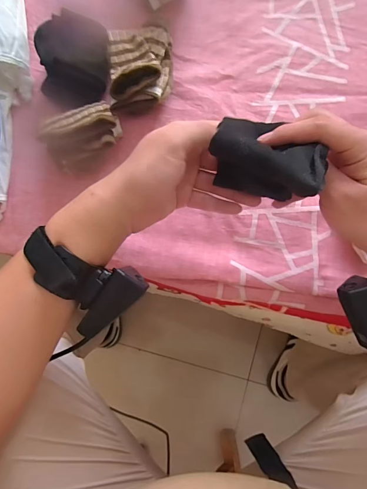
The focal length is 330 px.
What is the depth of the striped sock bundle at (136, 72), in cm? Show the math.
Opposite edges: (137, 29), (137, 108)
Physical size ≈ 9.6 cm
Apparent size = 108 - 29 = 79 px
Depth = focal length * physical size / apparent size = 330 * 9.6 / 79 = 40.1 cm
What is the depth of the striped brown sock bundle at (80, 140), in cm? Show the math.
Opposite edges: (47, 150), (119, 121)
Physical size ≈ 9.0 cm
Apparent size = sqrt((119 - 47)^2 + (150 - 121)^2) = 78 px
Depth = focal length * physical size / apparent size = 330 * 9.0 / 78 = 38.1 cm
